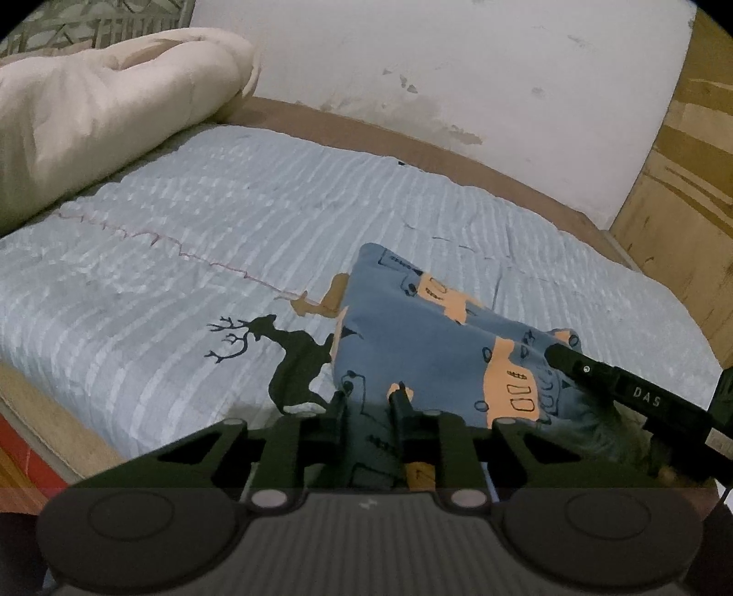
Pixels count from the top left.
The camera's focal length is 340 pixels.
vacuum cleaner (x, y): Can't see any vacuum cleaner
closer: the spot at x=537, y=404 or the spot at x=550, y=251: The spot at x=537, y=404
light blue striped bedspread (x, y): x=229, y=220
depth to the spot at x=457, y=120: 118.1 cm
